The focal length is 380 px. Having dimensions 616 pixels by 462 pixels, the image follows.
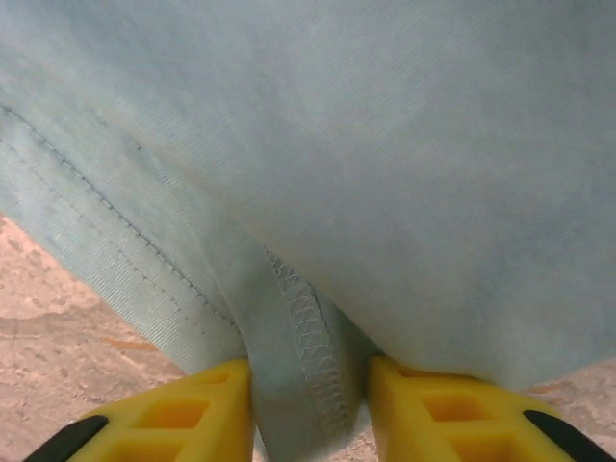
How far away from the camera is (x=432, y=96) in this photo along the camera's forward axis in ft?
0.217

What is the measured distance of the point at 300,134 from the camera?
0.065m

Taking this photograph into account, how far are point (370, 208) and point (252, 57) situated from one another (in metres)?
0.034

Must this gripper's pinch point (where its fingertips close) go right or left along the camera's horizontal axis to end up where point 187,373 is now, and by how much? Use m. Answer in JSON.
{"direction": "left", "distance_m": 0.032}

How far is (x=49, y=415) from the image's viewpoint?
102mm

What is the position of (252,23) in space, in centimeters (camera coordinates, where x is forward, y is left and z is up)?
(6.5, 1.0, 3.6)

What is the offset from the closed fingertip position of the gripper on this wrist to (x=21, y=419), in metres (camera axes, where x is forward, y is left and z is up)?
(0.009, 0.080, -0.016)

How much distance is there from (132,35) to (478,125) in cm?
6.3

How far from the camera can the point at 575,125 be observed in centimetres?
6.7

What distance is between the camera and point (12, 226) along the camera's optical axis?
0.082 metres

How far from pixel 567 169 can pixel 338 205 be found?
1.65 inches

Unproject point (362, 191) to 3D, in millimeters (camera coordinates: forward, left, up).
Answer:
(67, -9, 7)

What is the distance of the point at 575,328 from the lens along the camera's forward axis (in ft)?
0.242

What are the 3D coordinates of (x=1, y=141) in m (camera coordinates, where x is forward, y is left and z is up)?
(0.075, 0.062, 0.018)

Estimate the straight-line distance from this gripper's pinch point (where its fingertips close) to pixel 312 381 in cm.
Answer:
1.5

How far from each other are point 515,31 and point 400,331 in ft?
0.189

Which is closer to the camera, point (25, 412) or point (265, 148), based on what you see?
point (265, 148)

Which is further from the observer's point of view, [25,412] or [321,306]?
[25,412]

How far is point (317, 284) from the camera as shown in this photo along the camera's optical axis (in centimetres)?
7.5

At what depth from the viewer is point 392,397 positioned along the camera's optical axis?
7.1 cm

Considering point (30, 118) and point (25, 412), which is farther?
point (25, 412)

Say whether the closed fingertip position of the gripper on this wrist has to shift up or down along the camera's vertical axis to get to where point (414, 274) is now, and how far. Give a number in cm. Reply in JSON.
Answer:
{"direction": "up", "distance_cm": 2.7}

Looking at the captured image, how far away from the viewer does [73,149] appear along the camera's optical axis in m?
0.076

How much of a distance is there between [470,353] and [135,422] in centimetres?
6.3

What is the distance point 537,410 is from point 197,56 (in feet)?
0.278
